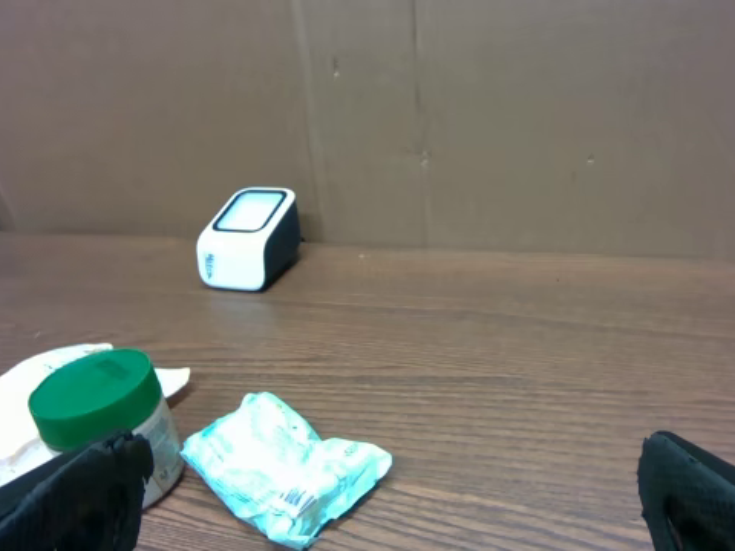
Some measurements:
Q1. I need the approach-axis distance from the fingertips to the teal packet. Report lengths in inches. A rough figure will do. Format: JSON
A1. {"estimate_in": 6}

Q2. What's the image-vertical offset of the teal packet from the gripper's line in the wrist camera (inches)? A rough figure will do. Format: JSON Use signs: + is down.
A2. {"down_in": 6}

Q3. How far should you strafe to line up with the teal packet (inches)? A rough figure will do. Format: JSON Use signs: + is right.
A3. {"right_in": -3}

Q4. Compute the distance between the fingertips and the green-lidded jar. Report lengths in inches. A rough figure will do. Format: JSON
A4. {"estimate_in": 10}

